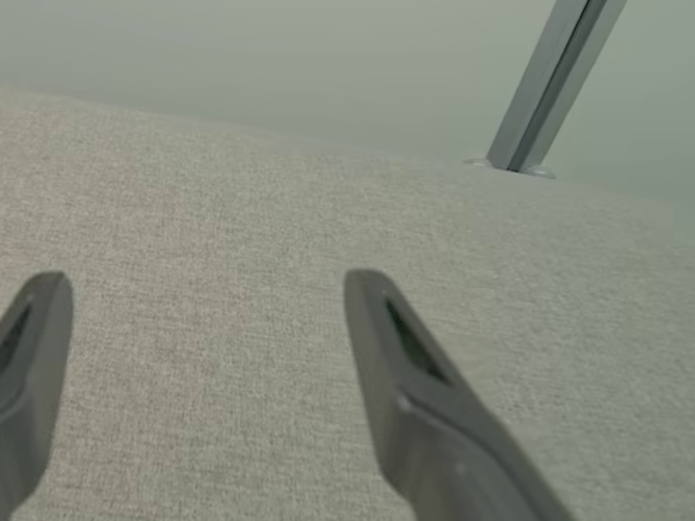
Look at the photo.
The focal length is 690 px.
**which one is more distant pixel (x=110, y=419) or pixel (x=181, y=55)**
pixel (x=181, y=55)

**Looking at this photo, what's the depth of pixel (x=680, y=329)?**
33.5 cm

**Check if pixel (x=156, y=246) is closer to camera than pixel (x=385, y=389). (yes/no)**
no

**Report the depth value at pixel (x=556, y=118).**
71.7 cm

**Measure the straight-line distance from pixel (x=385, y=389) to pixel (x=670, y=75).**
70.9 cm

